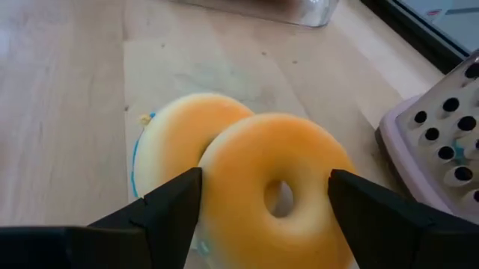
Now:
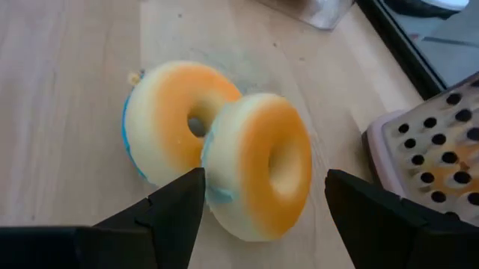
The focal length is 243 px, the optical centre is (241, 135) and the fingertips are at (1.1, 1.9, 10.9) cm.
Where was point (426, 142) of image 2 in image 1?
[451, 128]
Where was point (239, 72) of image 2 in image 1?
[228, 88]
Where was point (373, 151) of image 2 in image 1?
[390, 149]
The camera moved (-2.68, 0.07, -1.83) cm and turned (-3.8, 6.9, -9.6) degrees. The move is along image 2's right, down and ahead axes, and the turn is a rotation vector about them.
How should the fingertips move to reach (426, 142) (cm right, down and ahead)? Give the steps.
In image 1: (451, 128)
Lens distortion: small
With the camera's turn undone = (451, 128) rotated by (3.8, -6.9, 9.6) degrees = (404, 143)
Shift in x = 404 − 426 = -22 px
Pixels from centre = 404 − 241 = 163 px
Depth = (focal length × move right − pixels from centre × move ahead) ÷ shift = (243 × (-2.68) − 163 × (-1.83)) ÷ (-22) = (-651.24 − (-298.29)) ÷ (-22) = -352.95 ÷ (-22) = 16.0 cm
Right of the camera ≈ 12.4 cm
Down from the camera ≈ 0.4 cm
Offset = (right, down, depth) − fingertips = (12.4, 0.4, 16.0) − (1.1, 1.9, 10.9) = (11.3, -1.5, 5.1) cm
Would the fingertips close on that exact spot? no
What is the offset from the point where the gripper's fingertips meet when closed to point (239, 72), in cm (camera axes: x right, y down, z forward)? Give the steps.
In image 1: (228, 88)
Lens distortion: small
With the camera's turn undone = (228, 88) rotated by (3.8, -6.9, 9.6) degrees = (208, 66)
Shift in x = 208 − 239 = -31 px
Pixels from centre = 208 − 241 = -33 px
Depth = (focal length × move right − pixels from centre × move ahead) ÷ shift = (243 × (-2.68) − (-33) × (-1.83)) ÷ (-31) = (-651.24 − 60.39) ÷ (-31) = -711.63 ÷ (-31) = 23.0 cm
Right of the camera = (x − centre x) × depth ÷ focal length = (239 − 241) × 23.0 ÷ 243 = -0.2 cm
Down from the camera = (y − centre y) × depth ÷ focal length = (72 − 135) × 23.0 ÷ 243 = -6.0 cm
Offset = (right, down, depth) − fingertips = (-0.2, -6.0, 23.0) − (1.1, 1.9, 10.9) = (-1.3, -7.9, 12.1) cm
Would the fingertips close on that exact spot? no
